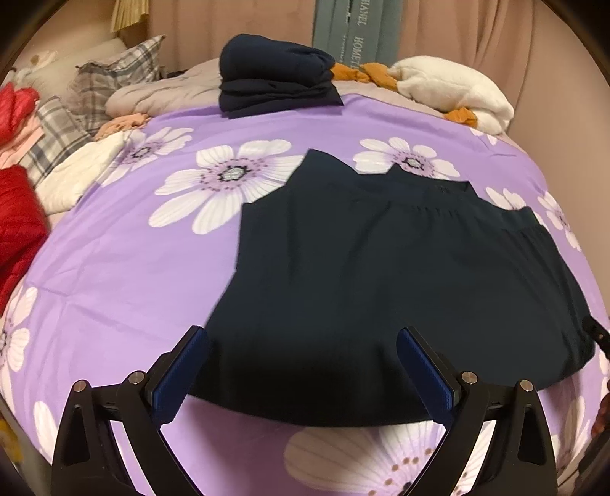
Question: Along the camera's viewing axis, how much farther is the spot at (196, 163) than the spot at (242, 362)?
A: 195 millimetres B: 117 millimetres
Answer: A

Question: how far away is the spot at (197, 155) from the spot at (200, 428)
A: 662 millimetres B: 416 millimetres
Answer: B

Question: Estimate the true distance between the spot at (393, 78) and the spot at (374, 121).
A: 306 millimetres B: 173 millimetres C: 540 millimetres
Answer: A

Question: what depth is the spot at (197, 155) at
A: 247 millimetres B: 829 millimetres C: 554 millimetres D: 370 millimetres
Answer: D

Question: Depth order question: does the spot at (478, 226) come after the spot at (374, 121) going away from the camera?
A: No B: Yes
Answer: A

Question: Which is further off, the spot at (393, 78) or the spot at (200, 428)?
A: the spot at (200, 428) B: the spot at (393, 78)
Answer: B

